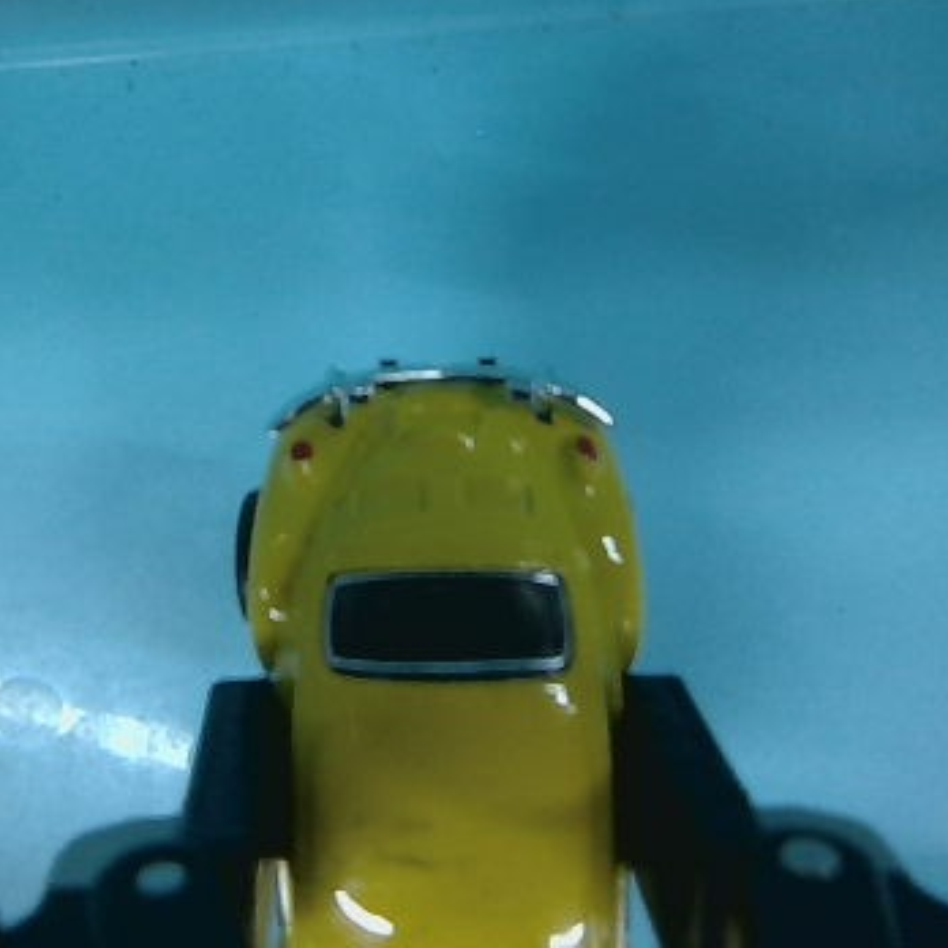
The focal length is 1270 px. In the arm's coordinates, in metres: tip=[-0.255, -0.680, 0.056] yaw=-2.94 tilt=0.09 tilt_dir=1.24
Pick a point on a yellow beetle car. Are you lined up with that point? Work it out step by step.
Yellow beetle car: pixel (439, 704)
Going straight down, the gripper lands at: (445, 753)
Error right in the image ≈ -0.001 m
Error up in the image ≈ 0.018 m
Image right, in the arm's axes = (cos(yaw), sin(yaw)) = (cos(-2.94), sin(-2.94)) = (-0.980, -0.200)
Image up, in the arm's axes = (-sin(yaw), cos(yaw)) = (0.200, -0.980)
Move = error right × image right + error up × image up = -0.001 × (-0.980, -0.200) + 0.018 × (0.200, -0.980) = (0.005, -0.017) m
New position = tip + move = (-0.255, -0.680) + (0.005, -0.017) = (-0.250, -0.697) m
Length of the move = √(0.005² + (-0.017)²) = 0.018 m
Lined up (within 0.02 m)? 0.018 < 0.02, so yes
